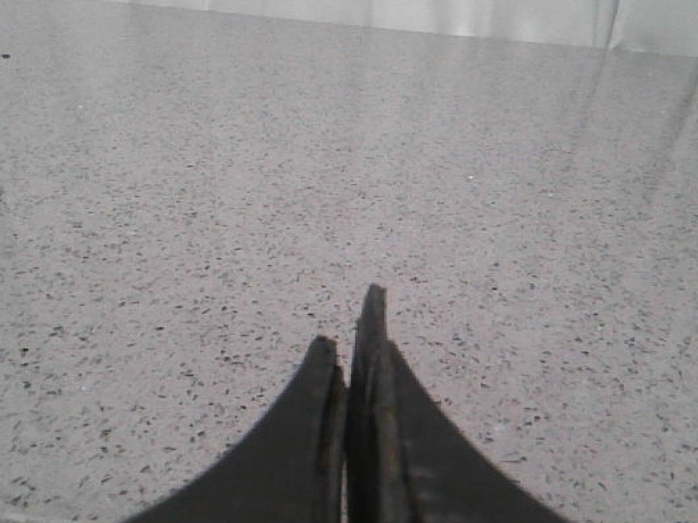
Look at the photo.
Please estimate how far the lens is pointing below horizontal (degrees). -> 31°
